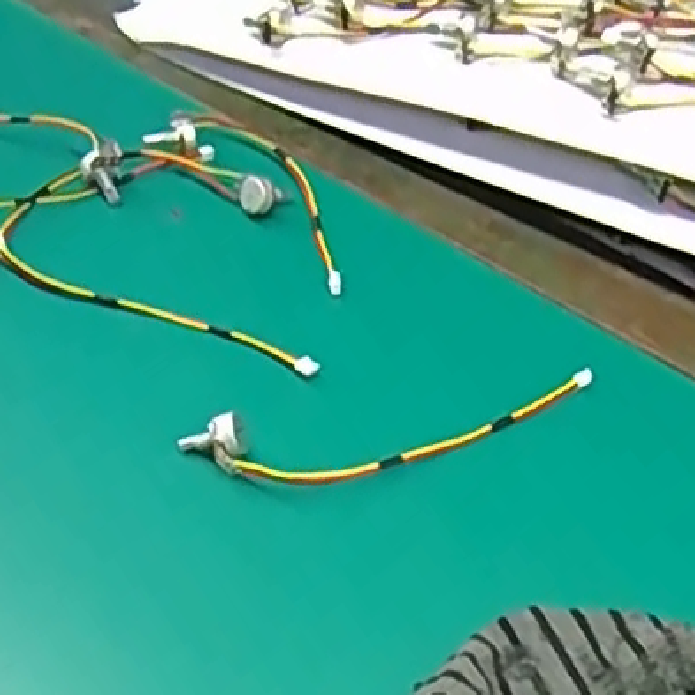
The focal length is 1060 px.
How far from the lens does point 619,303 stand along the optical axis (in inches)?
18.17

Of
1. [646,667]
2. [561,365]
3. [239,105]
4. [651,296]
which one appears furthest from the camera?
[239,105]

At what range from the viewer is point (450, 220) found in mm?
498

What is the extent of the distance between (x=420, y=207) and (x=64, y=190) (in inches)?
6.54

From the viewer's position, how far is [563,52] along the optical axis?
1.588 feet

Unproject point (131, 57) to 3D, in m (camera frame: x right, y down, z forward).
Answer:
(-0.118, -0.159, 0.583)

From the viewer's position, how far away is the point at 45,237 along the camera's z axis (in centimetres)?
47.7

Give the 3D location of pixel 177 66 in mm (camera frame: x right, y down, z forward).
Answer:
(-93, -153, 582)

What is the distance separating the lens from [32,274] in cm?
45.8

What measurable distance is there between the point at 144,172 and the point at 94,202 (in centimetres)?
3.1

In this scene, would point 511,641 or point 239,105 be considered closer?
point 511,641

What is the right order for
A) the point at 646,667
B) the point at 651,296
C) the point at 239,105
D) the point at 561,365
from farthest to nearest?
the point at 239,105 > the point at 651,296 > the point at 561,365 > the point at 646,667

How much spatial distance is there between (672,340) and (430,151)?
15.1cm

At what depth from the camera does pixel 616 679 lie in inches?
12.89

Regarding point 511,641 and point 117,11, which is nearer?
point 511,641

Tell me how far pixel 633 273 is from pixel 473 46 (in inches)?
5.14

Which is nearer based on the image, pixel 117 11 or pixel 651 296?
pixel 651 296

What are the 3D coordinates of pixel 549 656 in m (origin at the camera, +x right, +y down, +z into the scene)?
(0.065, 0.099, 0.336)

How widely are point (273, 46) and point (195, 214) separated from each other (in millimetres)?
108

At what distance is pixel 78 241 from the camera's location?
1.562 ft

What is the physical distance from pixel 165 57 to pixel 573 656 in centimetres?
39.6

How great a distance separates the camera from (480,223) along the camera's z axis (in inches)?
19.54

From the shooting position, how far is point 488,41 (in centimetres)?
50.4
